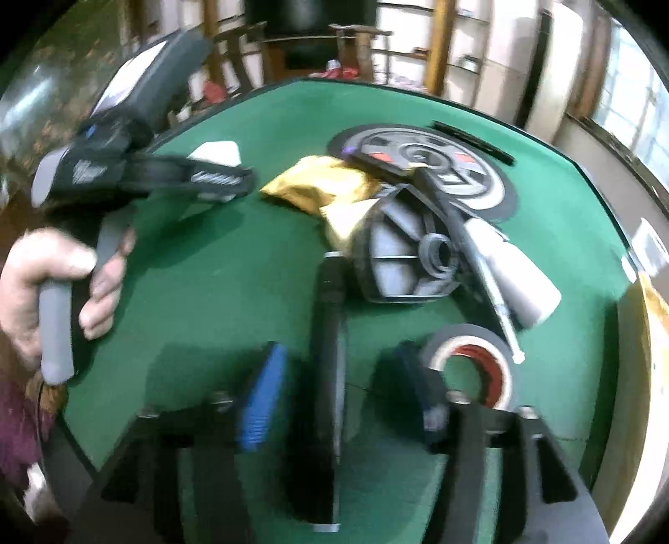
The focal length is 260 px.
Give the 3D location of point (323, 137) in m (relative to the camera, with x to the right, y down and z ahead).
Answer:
(-0.016, -0.172, 0.267)

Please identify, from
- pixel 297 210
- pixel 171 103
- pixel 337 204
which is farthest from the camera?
pixel 297 210

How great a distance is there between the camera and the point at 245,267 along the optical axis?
0.150 meters

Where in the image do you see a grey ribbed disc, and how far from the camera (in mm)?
[401,260], 118 mm

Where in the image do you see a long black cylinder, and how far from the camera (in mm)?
[330, 356], 111 mm

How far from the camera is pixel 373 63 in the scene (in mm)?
1021

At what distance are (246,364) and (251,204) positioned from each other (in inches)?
4.92

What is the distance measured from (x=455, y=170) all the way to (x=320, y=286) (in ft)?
0.688

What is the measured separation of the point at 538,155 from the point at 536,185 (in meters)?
0.198

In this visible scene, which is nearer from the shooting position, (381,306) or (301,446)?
(301,446)

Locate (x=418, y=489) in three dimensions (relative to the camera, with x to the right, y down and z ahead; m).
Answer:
(0.036, 0.090, 0.083)

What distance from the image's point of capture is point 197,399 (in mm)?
103

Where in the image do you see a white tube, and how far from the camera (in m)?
(514, 272), 0.125 m

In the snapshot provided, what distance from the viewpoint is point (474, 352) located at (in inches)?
4.59

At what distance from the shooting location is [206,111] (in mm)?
356

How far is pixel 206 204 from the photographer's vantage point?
18.8 centimetres

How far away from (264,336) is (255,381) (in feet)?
0.128

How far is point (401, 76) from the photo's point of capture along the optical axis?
1.389 m

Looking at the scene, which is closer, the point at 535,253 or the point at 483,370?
the point at 483,370

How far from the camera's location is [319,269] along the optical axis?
0.495ft
